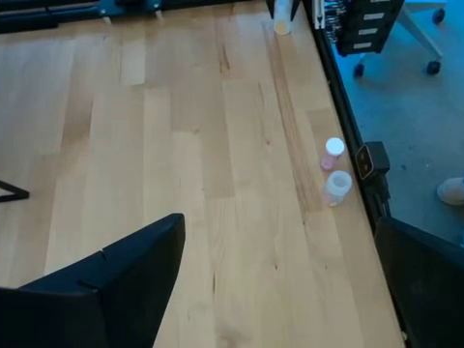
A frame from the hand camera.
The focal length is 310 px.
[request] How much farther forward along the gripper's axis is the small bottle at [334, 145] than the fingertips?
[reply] Around 13.2 inches.
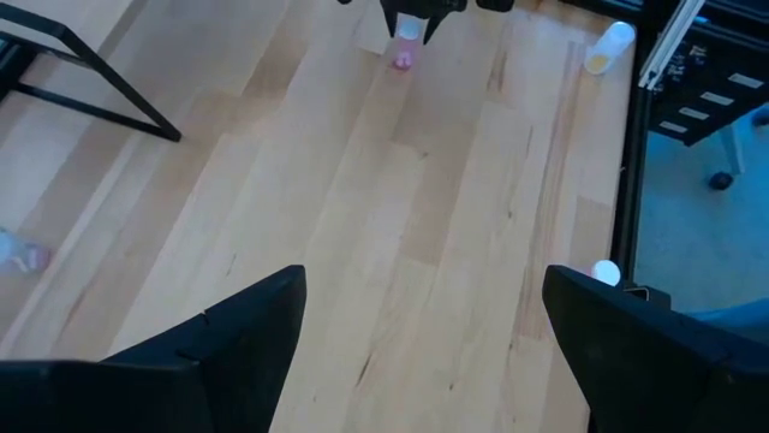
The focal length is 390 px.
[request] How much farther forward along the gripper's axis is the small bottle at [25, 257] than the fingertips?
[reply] Around 9.2 inches.
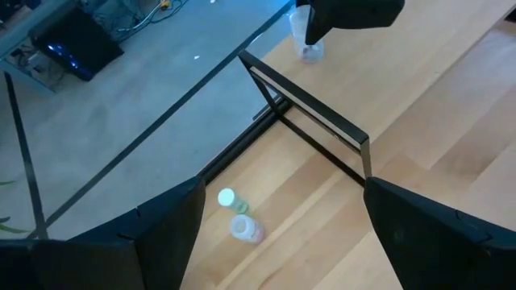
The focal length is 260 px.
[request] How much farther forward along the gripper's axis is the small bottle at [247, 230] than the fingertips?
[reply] Around 7.8 inches.
